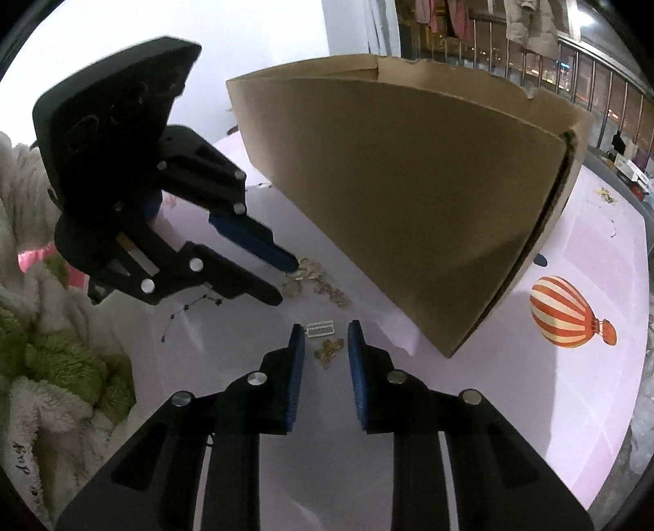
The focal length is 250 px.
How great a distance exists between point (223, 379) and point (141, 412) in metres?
0.08

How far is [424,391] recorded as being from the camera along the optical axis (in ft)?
0.23

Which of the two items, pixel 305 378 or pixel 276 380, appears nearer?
pixel 276 380

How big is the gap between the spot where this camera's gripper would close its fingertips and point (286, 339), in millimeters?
28

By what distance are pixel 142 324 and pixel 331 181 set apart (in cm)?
18.5

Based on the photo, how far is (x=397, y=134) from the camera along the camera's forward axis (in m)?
0.07

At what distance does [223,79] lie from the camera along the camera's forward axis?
3.695 ft

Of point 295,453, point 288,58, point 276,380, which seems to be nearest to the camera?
point 276,380

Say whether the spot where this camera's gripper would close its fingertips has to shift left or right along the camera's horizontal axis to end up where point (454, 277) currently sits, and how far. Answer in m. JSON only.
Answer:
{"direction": "right", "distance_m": 0.048}

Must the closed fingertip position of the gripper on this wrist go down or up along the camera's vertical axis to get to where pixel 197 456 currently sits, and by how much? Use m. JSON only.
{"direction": "down", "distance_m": 0.021}

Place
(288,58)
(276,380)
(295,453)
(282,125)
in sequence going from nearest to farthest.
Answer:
(276,380) < (295,453) < (282,125) < (288,58)

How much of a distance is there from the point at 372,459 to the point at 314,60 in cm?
36.8

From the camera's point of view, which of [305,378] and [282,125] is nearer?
[305,378]

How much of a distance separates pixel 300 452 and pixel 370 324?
0.08m

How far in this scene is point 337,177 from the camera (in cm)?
12.8

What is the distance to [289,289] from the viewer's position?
6.51 inches

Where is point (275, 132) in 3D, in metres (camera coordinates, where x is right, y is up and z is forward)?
(-0.037, 0.103, 0.166)

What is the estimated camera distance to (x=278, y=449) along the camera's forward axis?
10.3 centimetres

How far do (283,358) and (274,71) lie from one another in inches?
11.20

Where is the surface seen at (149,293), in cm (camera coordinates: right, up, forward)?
(-8.7, -1.2, 10.3)

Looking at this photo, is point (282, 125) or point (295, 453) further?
point (282, 125)

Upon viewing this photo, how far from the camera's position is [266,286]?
144 millimetres

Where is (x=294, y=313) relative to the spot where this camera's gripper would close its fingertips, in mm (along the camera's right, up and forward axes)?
(-20, 9, 24)

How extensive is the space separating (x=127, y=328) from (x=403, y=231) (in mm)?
226

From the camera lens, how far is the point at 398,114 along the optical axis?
0.216 feet

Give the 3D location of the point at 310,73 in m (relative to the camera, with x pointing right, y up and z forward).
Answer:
(-0.017, 0.236, 0.234)

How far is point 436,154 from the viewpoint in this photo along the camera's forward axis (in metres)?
0.06
